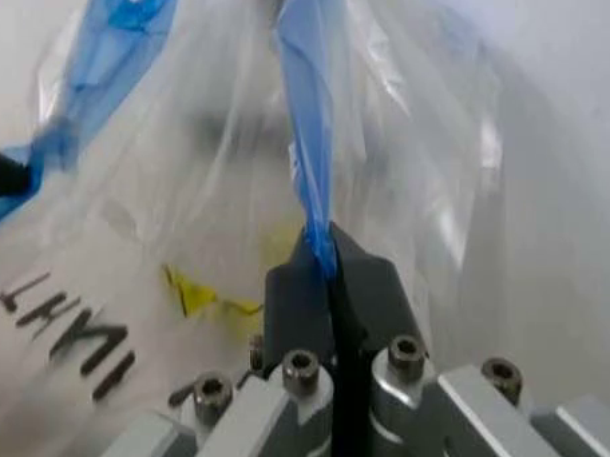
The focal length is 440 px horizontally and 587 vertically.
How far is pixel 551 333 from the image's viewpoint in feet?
1.215

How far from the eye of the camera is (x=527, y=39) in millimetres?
327

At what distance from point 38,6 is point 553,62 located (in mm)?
542

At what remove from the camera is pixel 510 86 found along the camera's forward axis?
336 millimetres

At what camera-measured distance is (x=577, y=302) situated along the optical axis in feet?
1.172

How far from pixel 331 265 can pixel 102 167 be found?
0.480 meters

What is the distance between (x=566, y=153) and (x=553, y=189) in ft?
0.072

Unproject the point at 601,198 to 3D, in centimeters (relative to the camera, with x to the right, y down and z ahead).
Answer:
(21.9, -1.6, 33.4)

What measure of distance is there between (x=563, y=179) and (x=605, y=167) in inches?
1.02

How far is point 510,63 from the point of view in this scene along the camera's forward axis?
13.11 inches

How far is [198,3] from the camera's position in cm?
40.8

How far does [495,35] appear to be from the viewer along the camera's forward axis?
332 millimetres

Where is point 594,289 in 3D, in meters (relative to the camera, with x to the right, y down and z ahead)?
(0.226, 0.036, 0.350)

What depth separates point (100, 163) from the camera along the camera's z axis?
0.516 metres

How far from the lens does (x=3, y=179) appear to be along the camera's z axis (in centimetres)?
17.7

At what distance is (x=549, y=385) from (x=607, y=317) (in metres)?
0.064

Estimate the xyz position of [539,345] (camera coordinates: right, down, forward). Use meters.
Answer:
(0.198, 0.075, 0.376)
